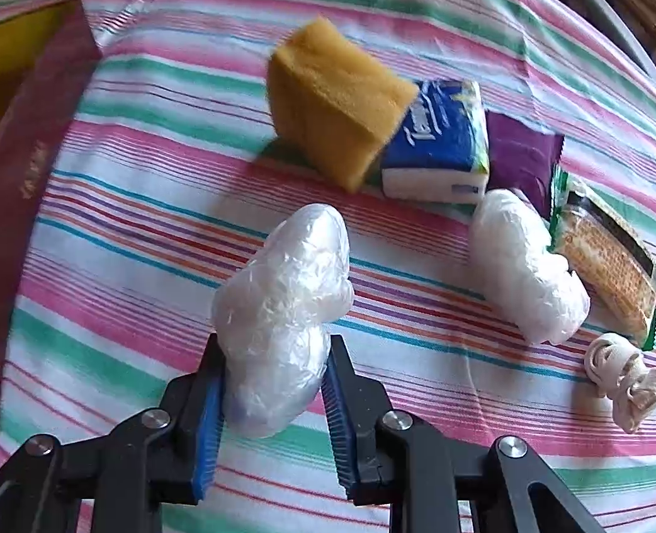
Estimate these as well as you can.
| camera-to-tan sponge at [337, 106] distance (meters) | 0.143 |
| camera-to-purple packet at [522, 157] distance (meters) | 0.186 |
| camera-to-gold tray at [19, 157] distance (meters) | 0.136 |
